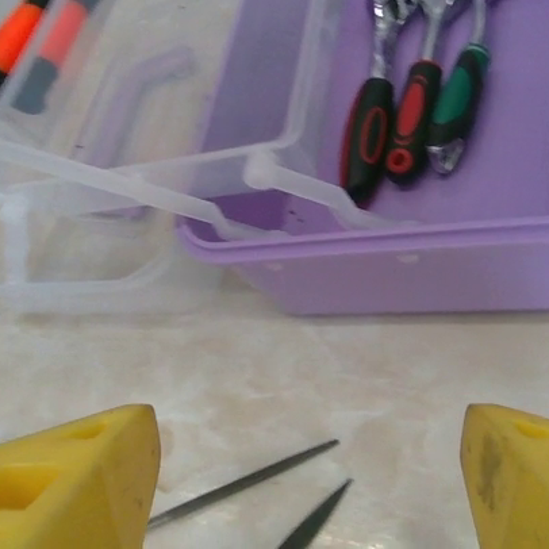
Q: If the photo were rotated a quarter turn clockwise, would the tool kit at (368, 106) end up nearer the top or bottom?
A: bottom
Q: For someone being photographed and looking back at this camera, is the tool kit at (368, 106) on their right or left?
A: left
